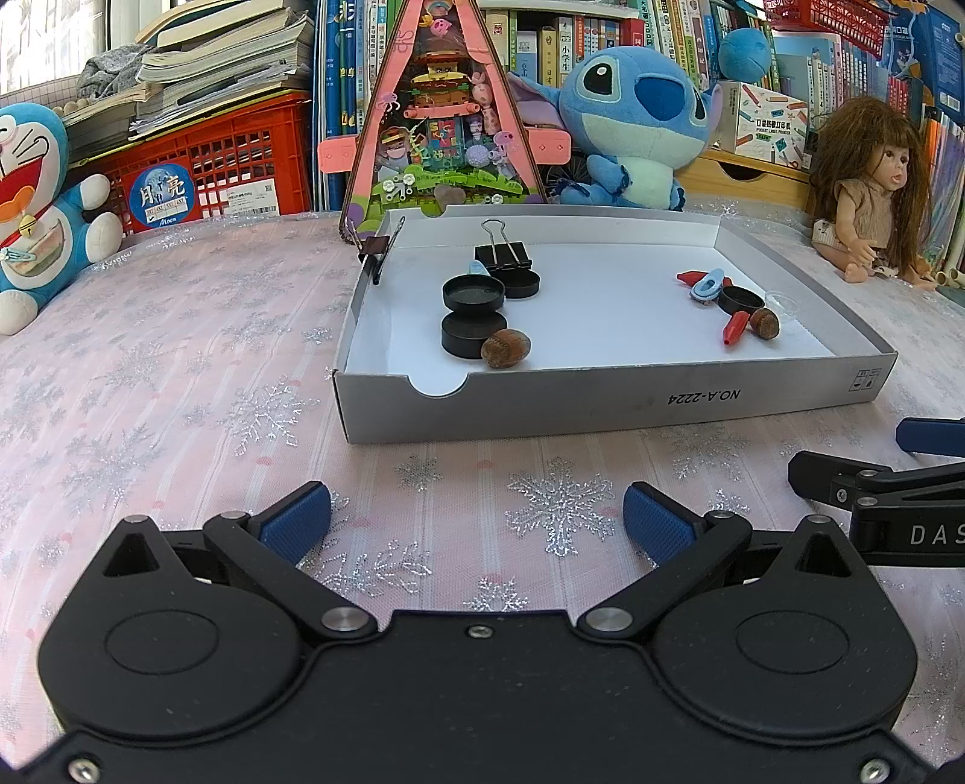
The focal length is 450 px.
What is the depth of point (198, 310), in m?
0.27
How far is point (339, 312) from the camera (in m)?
0.26
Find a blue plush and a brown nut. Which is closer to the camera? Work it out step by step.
Blue plush: at (742, 55), depth: about 35.9 cm
Brown nut: at (507, 347), depth: about 20.4 cm
Comparison: 20.4 < 35.9
Closer to the camera: brown nut
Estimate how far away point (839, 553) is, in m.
0.06
